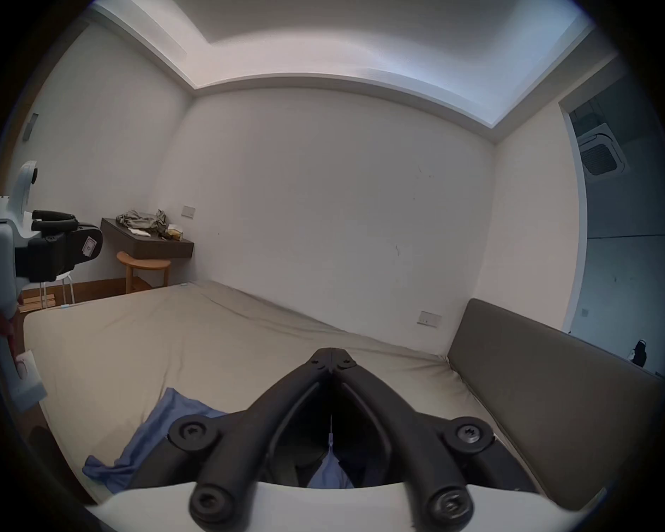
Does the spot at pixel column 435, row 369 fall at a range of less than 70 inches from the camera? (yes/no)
Yes.
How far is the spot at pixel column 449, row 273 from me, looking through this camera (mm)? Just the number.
1294
